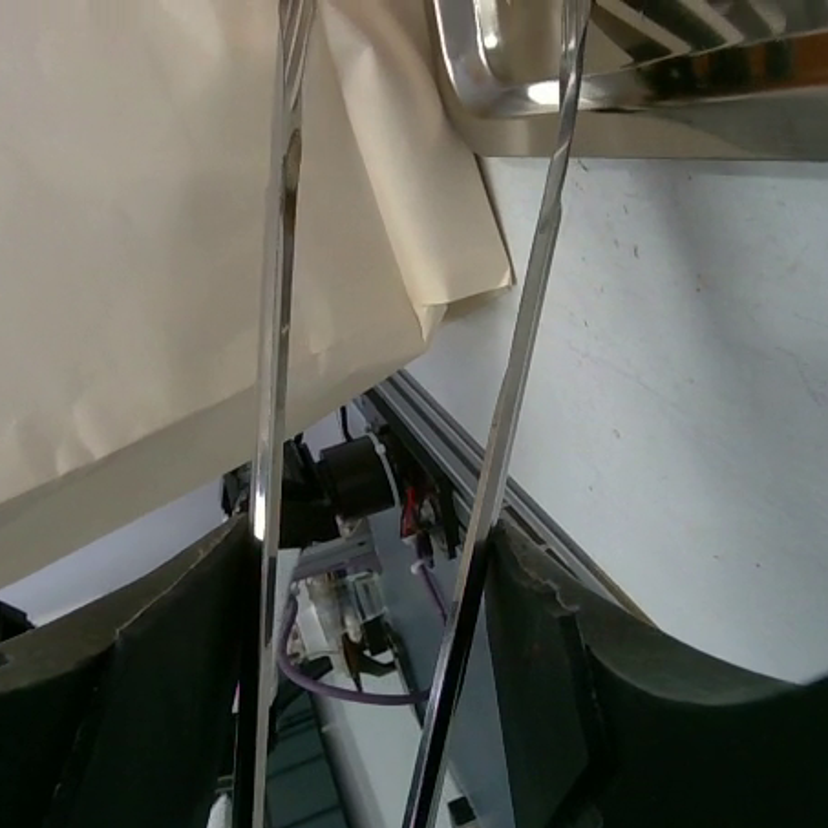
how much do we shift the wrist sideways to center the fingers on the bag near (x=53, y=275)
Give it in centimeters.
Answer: I need to move sideways to line up with the bag near (x=53, y=275), and the move is 11.2 cm to the left.
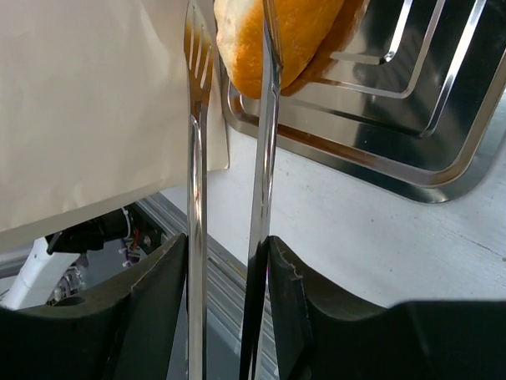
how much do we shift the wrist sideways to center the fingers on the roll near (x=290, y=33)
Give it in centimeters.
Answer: I need to move sideways to line up with the roll near (x=290, y=33), and the move is 4.4 cm to the right.
